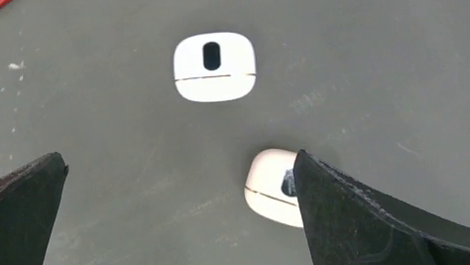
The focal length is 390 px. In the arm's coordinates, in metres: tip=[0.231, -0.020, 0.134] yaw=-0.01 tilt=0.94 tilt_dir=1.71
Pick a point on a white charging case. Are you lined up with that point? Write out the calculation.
White charging case: pixel (214, 67)
Where the gripper would land if it went straight down: (215, 145)
Offset right in the picture ≈ 0.002 m
Offset up in the picture ≈ 0.050 m
Picture right, in the arm's axes = (cos(yaw), sin(yaw)) = (cos(-0.01), sin(-0.01)) = (1.000, -0.010)
Picture up, in the arm's axes = (-sin(yaw), cos(yaw)) = (0.010, 1.000)
Move = offset right × picture right + offset up × picture up = 0.002 × (1.000, -0.010) + 0.050 × (0.010, 1.000) = (0.003, 0.050) m
Goal = tip + move = (0.231, -0.020) + (0.003, 0.050) = (0.234, 0.030) m
Distance to move = √(0.003² + 0.050²) = 0.050 m
Lined up (within 0.02 m)? 0.050 ≥ 0.02, so no
